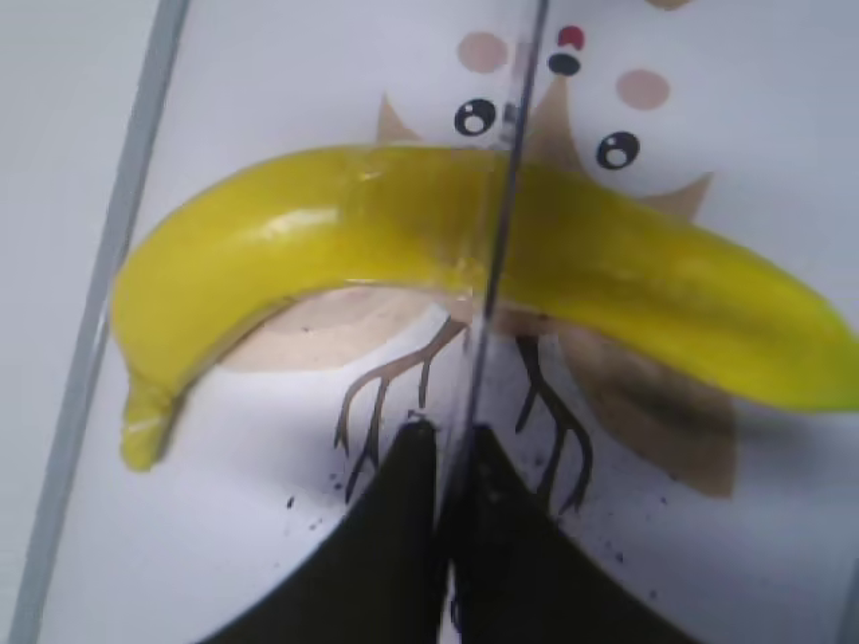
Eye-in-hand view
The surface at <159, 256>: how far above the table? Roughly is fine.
0.03 m
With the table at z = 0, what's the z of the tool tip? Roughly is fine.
0.06 m
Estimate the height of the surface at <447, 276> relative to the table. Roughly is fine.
0.03 m
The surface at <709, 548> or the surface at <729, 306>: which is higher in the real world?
the surface at <729, 306>
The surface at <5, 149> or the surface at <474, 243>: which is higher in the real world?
the surface at <474, 243>
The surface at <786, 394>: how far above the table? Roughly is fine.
0.03 m
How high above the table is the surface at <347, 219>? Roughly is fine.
0.03 m
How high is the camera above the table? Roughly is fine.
0.18 m
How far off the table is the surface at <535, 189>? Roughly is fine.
0.03 m
